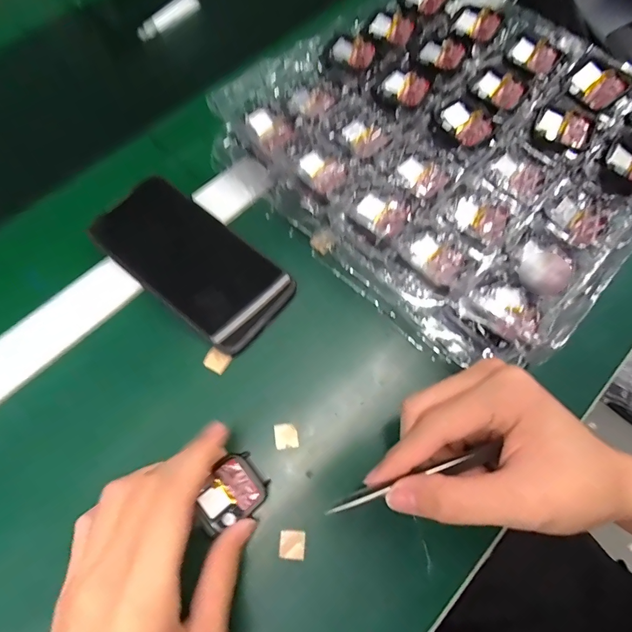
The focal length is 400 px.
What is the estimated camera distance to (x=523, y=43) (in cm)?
33.9

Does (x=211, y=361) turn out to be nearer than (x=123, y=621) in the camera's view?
No

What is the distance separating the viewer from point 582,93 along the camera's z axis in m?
0.319

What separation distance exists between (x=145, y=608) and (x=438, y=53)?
42.1cm

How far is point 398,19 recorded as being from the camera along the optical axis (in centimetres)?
35.6

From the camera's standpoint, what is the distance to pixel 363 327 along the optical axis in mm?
300

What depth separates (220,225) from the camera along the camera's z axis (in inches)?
12.34

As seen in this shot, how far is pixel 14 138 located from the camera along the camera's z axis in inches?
28.41

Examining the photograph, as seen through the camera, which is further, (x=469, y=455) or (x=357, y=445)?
(x=357, y=445)

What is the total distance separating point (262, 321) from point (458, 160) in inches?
7.41

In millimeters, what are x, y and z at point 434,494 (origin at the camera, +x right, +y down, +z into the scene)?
(58, 87, 197)

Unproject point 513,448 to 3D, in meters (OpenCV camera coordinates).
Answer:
(0.102, 0.068, 0.206)

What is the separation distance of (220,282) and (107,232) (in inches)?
3.80

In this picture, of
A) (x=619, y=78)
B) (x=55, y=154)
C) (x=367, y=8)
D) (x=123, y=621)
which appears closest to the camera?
(x=123, y=621)

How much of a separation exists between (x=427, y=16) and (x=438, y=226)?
0.727 feet

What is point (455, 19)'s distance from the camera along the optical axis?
35.8 centimetres

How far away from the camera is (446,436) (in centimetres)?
20.9

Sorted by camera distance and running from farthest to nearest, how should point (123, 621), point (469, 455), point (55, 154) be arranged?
point (55, 154) > point (469, 455) > point (123, 621)

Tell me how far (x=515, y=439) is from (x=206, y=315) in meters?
0.213

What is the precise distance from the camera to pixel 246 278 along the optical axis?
305 mm

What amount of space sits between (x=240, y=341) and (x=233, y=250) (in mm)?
71

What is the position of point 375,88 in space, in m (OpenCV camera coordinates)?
(0.047, -0.181, 0.318)

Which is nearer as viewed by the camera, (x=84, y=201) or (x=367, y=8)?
(x=367, y=8)
